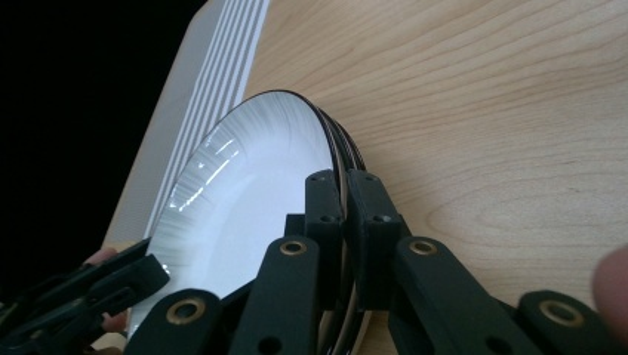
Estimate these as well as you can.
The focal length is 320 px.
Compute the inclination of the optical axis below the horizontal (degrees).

40 degrees.

